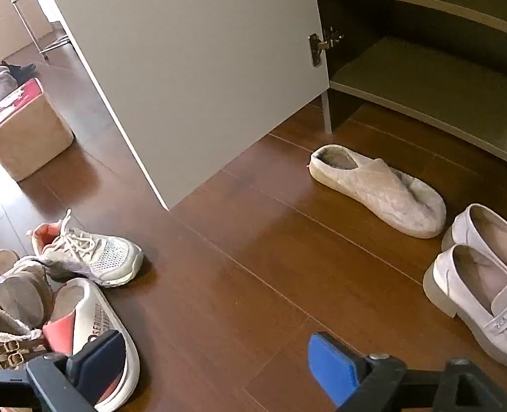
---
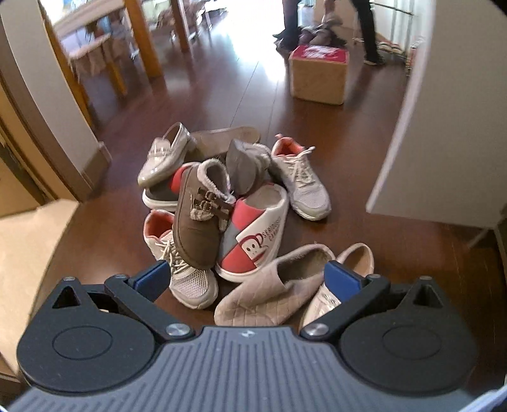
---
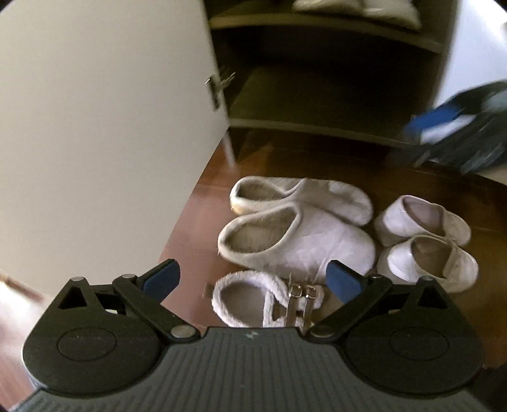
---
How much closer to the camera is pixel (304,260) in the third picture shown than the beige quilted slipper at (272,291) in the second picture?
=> 65 mm
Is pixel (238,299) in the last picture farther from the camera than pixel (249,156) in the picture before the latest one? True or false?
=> false
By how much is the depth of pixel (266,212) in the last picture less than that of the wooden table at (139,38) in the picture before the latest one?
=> 664 mm
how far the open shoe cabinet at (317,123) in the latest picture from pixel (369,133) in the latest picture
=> 94 mm
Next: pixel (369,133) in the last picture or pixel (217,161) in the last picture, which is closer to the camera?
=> pixel (369,133) in the last picture
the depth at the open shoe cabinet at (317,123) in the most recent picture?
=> 394 mm
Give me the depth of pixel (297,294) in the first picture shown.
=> 547 mm
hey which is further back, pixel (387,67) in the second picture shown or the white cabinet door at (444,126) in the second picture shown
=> pixel (387,67) in the second picture shown
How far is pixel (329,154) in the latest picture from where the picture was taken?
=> 495 mm
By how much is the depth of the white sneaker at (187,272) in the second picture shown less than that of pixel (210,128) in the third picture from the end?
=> 92 mm
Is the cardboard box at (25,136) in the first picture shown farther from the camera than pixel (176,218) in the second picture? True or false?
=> true
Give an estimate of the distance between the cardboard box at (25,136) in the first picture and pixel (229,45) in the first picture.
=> 716 mm
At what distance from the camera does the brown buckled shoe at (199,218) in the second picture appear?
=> 438 mm
